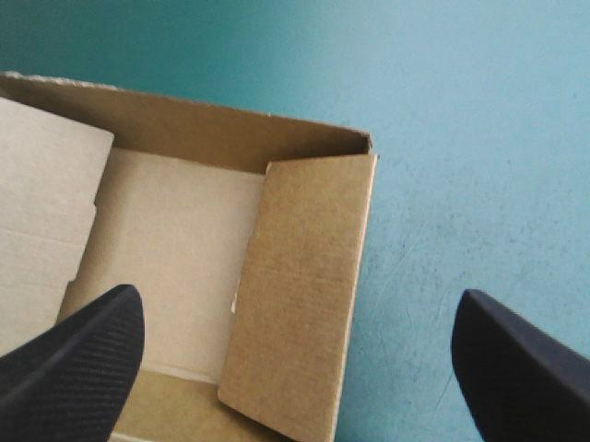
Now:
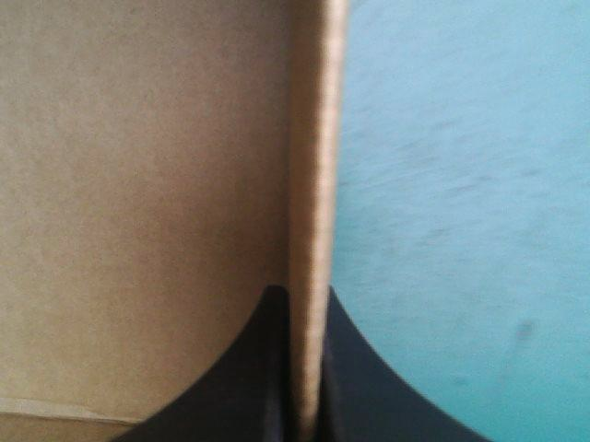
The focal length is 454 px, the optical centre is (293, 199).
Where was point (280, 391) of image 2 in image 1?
on the gripper
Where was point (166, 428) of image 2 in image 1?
on the gripper
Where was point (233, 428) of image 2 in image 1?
on the gripper
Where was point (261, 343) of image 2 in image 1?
on the gripper
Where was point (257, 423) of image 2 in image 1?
on the gripper
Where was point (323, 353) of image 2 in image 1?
on the gripper
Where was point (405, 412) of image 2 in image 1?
on the gripper
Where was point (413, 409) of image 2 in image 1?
on the gripper
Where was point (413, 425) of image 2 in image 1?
on the gripper
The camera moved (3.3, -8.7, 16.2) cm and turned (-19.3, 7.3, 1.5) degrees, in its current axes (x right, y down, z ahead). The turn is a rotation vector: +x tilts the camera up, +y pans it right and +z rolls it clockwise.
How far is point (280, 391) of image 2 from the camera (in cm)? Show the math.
Same point in image 1: it moves with the camera, so can't triangulate
Depth by eye ~ 7.5 cm
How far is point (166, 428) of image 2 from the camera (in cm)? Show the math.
Same point in image 1: it moves with the camera, so can't triangulate
Depth by eye ~ 6.1 cm
